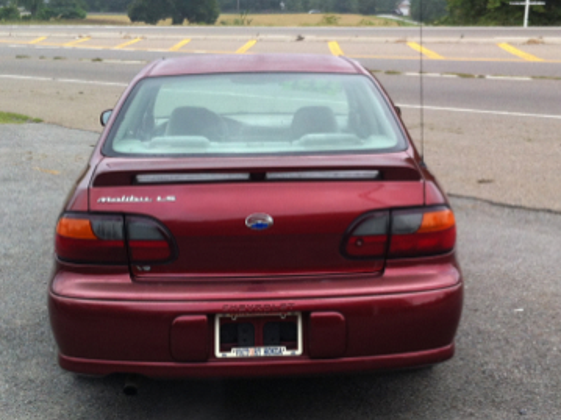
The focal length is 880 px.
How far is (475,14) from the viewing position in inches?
1821

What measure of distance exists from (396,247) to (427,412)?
2.70ft

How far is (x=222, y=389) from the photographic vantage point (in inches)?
156

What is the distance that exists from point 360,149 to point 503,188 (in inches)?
193

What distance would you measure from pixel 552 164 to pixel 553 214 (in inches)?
87.9

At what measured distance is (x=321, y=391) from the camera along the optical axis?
12.9 feet

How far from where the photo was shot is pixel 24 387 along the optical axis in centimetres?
391

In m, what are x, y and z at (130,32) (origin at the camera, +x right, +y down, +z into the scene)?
(-6.03, -7.15, 35.16)

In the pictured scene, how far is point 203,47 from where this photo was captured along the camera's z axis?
93.4 feet

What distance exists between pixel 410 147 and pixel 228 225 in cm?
93

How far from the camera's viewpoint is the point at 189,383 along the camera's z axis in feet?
13.3

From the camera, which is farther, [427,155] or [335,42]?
[335,42]

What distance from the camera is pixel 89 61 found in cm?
2480

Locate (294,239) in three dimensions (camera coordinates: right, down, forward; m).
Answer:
(0.05, 0.11, 3.21)

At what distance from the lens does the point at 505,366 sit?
412cm

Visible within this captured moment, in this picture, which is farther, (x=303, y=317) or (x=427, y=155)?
(x=427, y=155)

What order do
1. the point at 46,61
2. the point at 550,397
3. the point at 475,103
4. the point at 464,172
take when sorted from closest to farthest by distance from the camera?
1. the point at 550,397
2. the point at 464,172
3. the point at 475,103
4. the point at 46,61

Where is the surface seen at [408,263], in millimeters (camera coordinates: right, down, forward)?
(483, 200, 3327)

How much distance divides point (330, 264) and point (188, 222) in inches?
21.6

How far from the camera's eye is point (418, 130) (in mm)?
11626

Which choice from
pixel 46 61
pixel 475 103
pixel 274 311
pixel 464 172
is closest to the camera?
pixel 274 311

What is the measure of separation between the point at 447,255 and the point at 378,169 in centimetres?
43

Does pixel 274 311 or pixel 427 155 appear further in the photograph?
pixel 427 155
